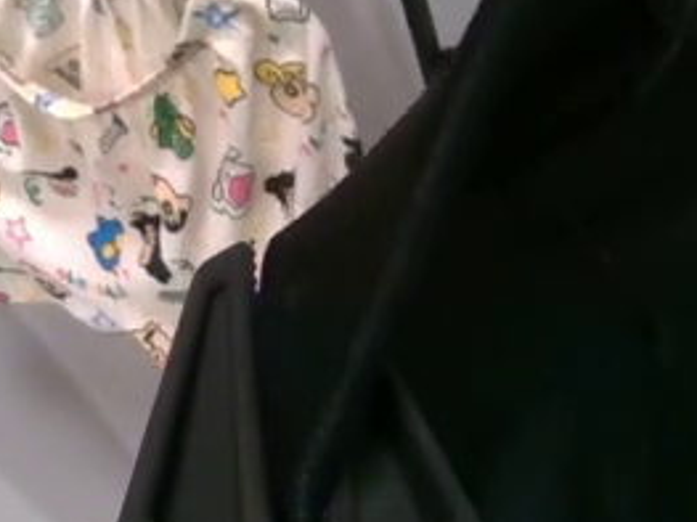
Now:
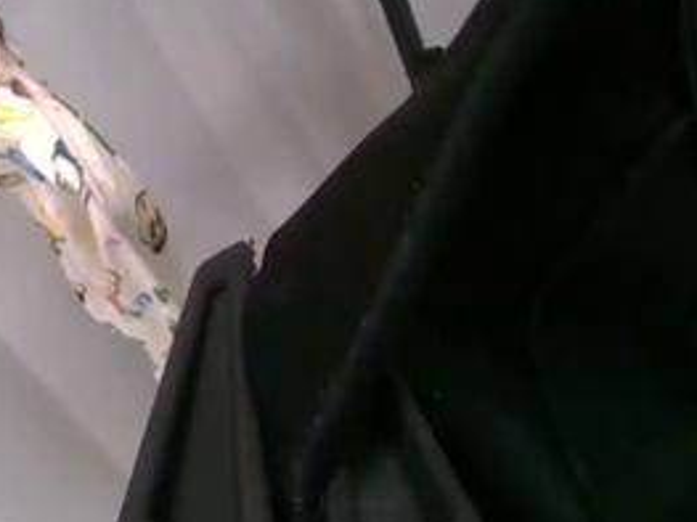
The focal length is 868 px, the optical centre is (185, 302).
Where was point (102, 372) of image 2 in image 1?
[104, 339]
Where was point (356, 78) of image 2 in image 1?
[365, 70]
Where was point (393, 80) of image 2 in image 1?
[401, 74]
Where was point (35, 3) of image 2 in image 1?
out of view
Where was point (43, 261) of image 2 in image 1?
hidden
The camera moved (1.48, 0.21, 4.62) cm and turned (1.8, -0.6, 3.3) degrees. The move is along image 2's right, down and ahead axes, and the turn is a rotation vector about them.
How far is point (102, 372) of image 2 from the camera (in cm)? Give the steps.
Same point in image 1: (104, 339)
Lens distortion: small
With the camera's turn undone = (104, 339) rotated by (-1.8, 0.6, -3.3) degrees = (116, 371)
Parallax in x = 116 - 102 = 14 px
Pixels from centre = 116 - 185 = -69 px
Depth = (focal length * move right - pixels from centre * move ahead) / parallax = (868 * 1.48 - (-69) * 4.62) / 14 = (1284.64 - (-318.78)) / 14 = 1603.42 / 14 = 114.5 cm
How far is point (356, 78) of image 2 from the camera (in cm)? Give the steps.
Same point in image 1: (365, 70)
Lens distortion: small
With the camera's turn undone = (365, 70) rotated by (-1.8, 0.6, -3.3) degrees = (360, 88)
Parallax in y = 88 - 78 = 10 px
Pixels from centre = 88 - 302 = -214 px
Depth = (focal length * move down - pixels from centre * move ahead) / parallax = (868 * 0.21 - (-214) * 4.62) / 10 = (182.28 - (-988.68)) / 10 = 1170.96 / 10 = 117.1 cm
